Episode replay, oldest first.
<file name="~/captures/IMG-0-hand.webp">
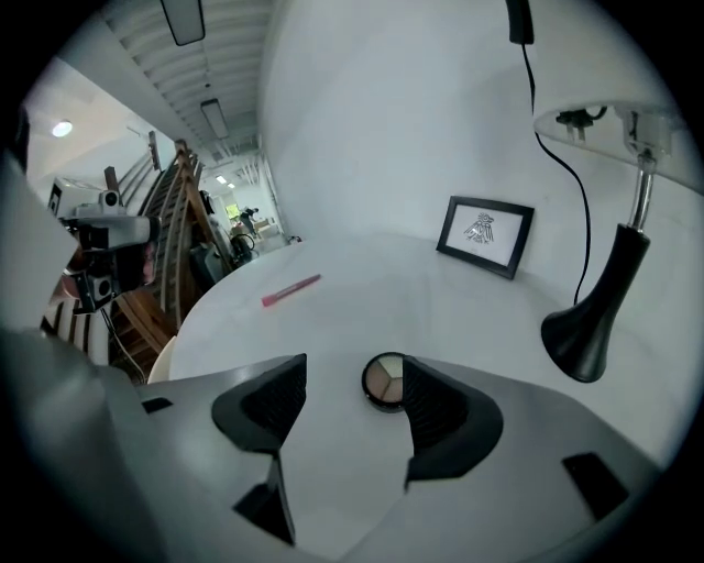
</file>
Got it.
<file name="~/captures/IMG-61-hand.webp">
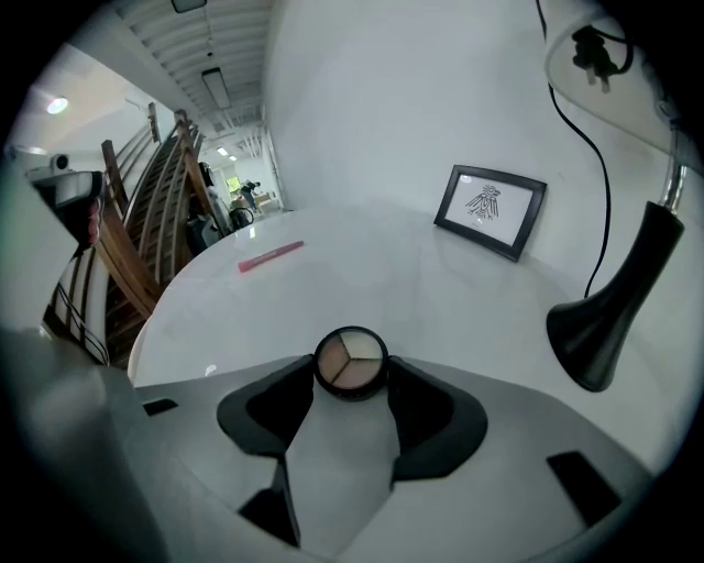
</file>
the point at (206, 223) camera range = 167.1 cm
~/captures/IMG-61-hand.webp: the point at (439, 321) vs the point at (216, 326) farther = the point at (216, 326)
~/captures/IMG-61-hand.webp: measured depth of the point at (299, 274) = 21.5 cm
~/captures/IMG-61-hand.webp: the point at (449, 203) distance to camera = 24.7 cm
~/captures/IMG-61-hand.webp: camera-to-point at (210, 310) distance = 17.8 cm
